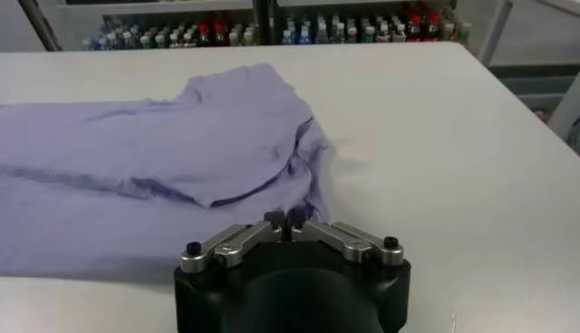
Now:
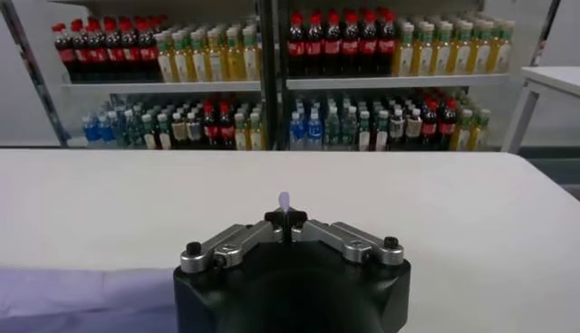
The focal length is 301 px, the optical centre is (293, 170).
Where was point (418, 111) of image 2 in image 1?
[402, 26]
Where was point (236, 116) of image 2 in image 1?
[231, 35]
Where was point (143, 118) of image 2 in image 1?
[141, 39]
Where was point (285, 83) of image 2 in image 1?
[276, 1]
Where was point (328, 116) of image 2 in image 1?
[318, 34]
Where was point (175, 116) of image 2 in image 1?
[172, 37]
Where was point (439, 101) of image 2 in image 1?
[424, 16]
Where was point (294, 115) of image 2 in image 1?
[286, 33]
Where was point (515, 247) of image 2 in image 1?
[429, 94]
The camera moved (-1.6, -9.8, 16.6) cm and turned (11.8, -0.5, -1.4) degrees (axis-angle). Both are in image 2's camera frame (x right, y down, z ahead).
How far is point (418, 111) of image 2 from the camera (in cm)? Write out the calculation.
In image 1: (402, 26)
Lens distortion: small
Corrected for the turn = (402, 26) rotated by (-11.8, 0.5, 1.4) degrees = (400, 98)
Shift in x = 400 − 418 = -18 px
Pixels from centre = 400 − 293 = 107 px
Depth = (focal length × move right − pixels from centre × move ahead) / shift = (301 × (-1.6) − 107 × 16.6) / (-18) = (-481.6 − 1776.2) / (-18) = -2257.8 / (-18) = 125.4 cm
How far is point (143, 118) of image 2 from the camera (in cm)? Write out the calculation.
In image 1: (141, 39)
Lens distortion: small
Corrected for the turn = (141, 39) rotated by (-11.8, 0.5, 1.4) degrees = (156, 105)
Shift in x = 156 − 143 = 13 px
Pixels from centre = 156 − 293 = -137 px
Depth = (focal length × move right − pixels from centre × move ahead) / shift = (301 × (-1.6) − (-137) × 16.6) / 13 = (-481.6 − (-2274.2)) / 13 = 1792.6 / 13 = 137.9 cm
